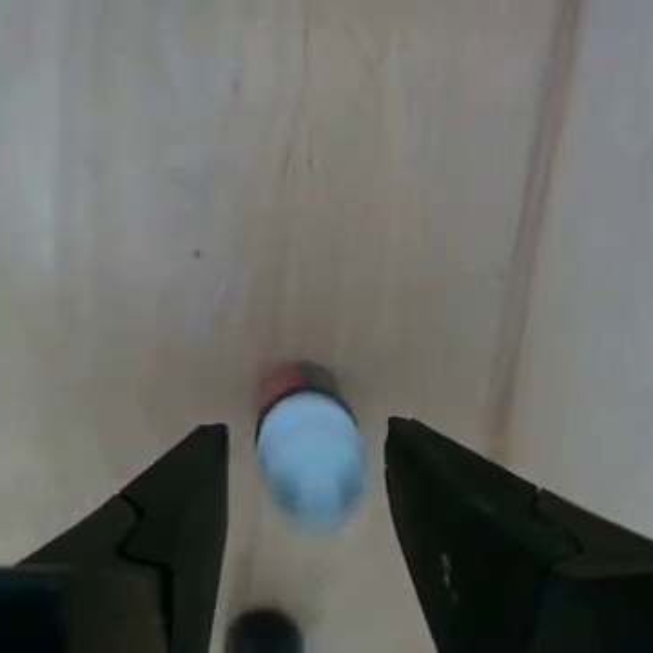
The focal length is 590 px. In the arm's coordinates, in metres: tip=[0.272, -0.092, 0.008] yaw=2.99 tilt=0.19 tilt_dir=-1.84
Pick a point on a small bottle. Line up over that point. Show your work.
Small bottle: at (307, 456)
Going straight down, the gripper lands at: (302, 435)
Error right in the image ≈ 0.000 m
Error up in the image ≈ 0.001 m
Image right, in the arm's axes = (cos(yaw), sin(yaw)) = (cos(2.99), sin(2.99)) = (-0.989, 0.151)
Image up, in the arm's axes = (-sin(yaw), cos(yaw)) = (-0.151, -0.989)
Move = error right * image right + error up * image up = 0.000 * (-0.989, 0.151) + 0.001 * (-0.151, -0.989) = (0.000, -0.001) m
New position = tip + move = (0.272, -0.092) + (0.000, -0.001) = (0.272, -0.093) m
Length of the move = sqrt(0.000^2 + (-0.001)^2) = 0.001 m
Lined up already (within 0.02 m)? 0.001 < 0.02, so yes
